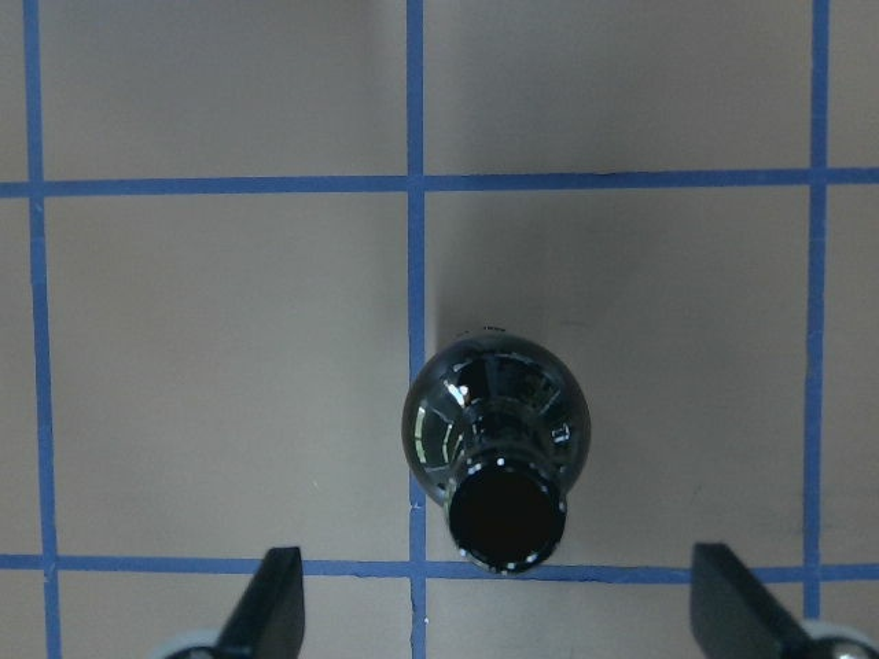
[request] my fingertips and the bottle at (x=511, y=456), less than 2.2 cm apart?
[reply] nope
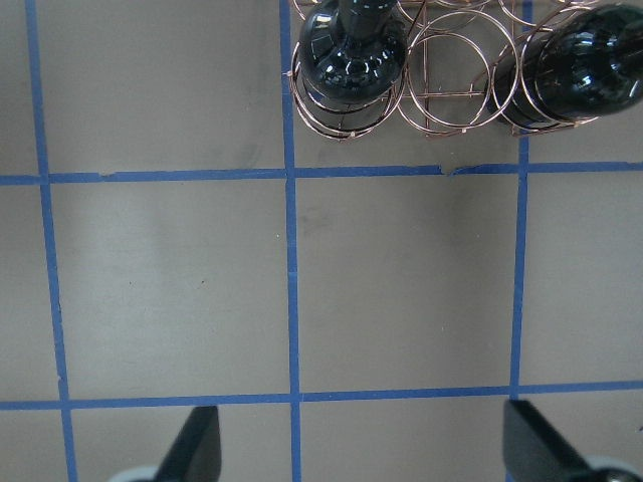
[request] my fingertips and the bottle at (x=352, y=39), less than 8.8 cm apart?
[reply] nope
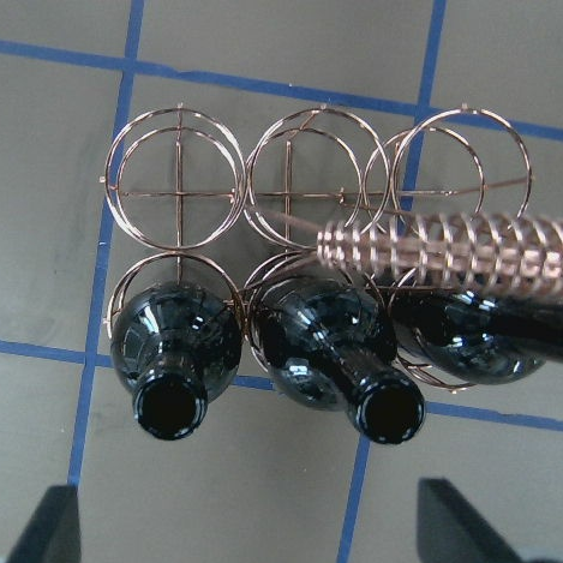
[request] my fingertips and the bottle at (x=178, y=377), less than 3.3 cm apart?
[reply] nope
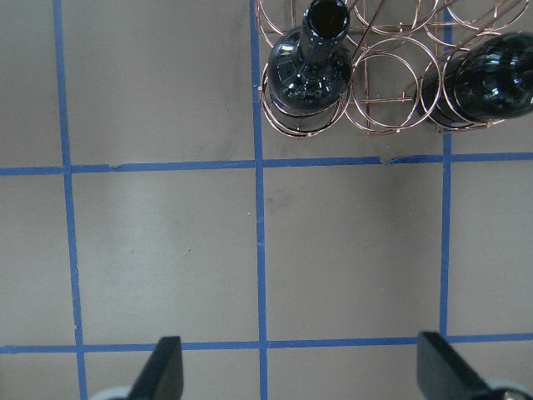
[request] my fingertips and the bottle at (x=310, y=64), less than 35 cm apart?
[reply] yep
